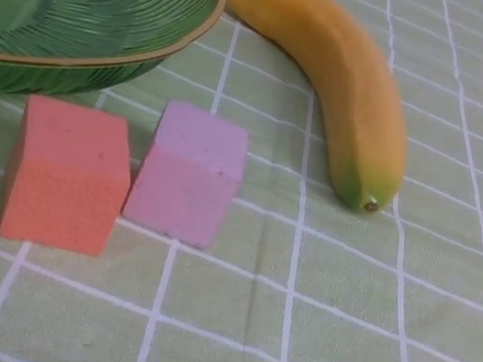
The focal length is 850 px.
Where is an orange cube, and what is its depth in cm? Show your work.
Location: (67, 179)
Edge pixels: (50, 246), (85, 108)
Size in pixels = sqrt((85 - 50)^2 + (246 - 108)^2) = 142 px
Real size ≈ 4.8 cm
Depth = focal length * real size / size in pixels = 850 * 4.8 / 142 = 28.7 cm
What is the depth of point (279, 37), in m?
0.456
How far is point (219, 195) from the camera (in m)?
0.302
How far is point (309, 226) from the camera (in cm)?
35.3
